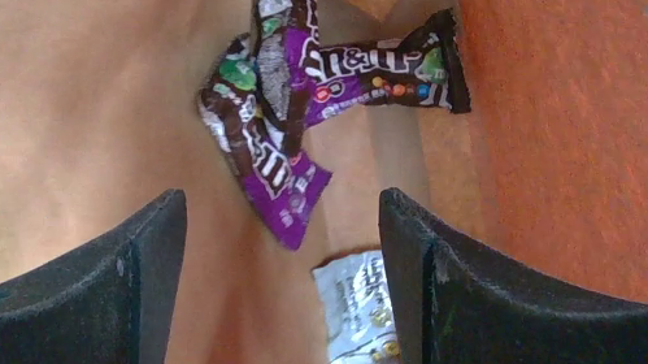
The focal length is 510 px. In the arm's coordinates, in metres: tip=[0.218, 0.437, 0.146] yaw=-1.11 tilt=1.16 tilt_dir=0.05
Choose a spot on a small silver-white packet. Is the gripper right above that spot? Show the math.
Small silver-white packet: pixel (361, 320)
Going straight down, the gripper lands at: (129, 197)
Gap right in the picture ≈ 0.167 m
Gap up in the picture ≈ -0.081 m
Picture right, in the arm's axes = (cos(yaw), sin(yaw)) = (cos(-1.11), sin(-1.11)) = (0.445, -0.896)
Picture up, in the arm's axes = (-sin(yaw), cos(yaw)) = (0.896, 0.445)
Move = gap right × picture right + gap up × picture up = 0.167 × (0.445, -0.896) + (-0.081) × (0.896, 0.445) = (0.002, -0.186) m
Target = tip + move = (0.218, 0.437) + (0.002, -0.186) = (0.220, 0.251) m
Distance to move = √(0.002² + (-0.186)²) = 0.186 m
Lined up (within 0.02 m)? 0.186 ≥ 0.02, so no
